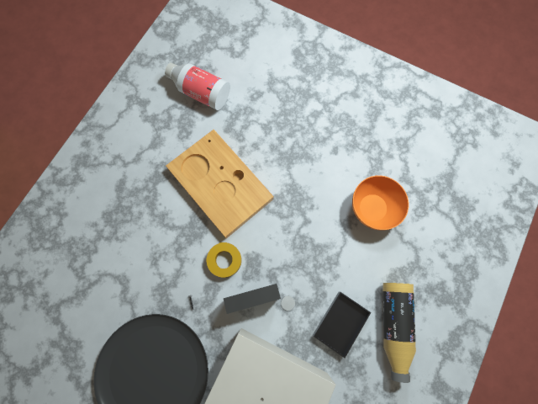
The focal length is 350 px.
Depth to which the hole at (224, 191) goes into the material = 0.4cm
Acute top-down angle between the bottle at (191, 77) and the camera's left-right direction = 28 degrees
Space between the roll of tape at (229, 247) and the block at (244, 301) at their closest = 3.5cm
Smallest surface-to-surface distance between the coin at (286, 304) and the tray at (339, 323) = 5.4cm
